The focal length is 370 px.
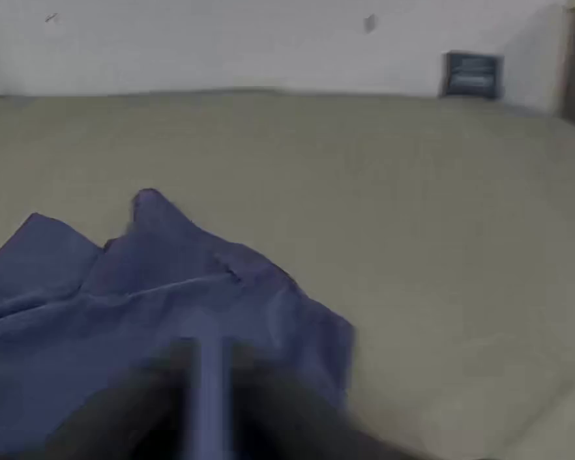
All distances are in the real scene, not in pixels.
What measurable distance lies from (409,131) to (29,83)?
1248mm

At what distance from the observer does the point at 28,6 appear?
0.848 metres

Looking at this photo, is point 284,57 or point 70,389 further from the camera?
point 284,57

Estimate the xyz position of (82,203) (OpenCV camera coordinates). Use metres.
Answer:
(-0.297, -0.033, 0.482)

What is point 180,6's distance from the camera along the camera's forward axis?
2.831 feet

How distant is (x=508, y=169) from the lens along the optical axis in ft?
1.880

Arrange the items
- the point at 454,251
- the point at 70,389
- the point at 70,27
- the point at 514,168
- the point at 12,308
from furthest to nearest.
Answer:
the point at 70,27, the point at 514,168, the point at 454,251, the point at 12,308, the point at 70,389

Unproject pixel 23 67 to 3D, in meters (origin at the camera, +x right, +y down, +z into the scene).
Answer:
(-0.921, -0.566, 0.988)

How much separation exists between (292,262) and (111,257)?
20.0cm

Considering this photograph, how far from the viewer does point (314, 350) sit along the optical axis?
303 millimetres

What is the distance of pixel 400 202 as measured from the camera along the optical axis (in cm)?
50.0

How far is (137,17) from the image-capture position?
2.895 feet

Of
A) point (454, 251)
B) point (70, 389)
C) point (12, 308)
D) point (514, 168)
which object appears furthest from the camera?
point (514, 168)

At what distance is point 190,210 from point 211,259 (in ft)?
0.357

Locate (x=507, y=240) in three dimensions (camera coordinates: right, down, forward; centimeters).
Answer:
(28.1, 2.1, 42.8)

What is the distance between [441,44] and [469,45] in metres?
0.083

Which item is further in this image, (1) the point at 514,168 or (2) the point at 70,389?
(1) the point at 514,168

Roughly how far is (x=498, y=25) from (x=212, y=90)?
0.828 m

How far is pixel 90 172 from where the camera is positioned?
1.820 feet

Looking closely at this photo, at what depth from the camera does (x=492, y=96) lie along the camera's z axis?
941mm

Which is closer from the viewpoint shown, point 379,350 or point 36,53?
point 379,350

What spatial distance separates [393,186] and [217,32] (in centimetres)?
69.5

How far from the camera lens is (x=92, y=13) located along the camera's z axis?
0.874 metres
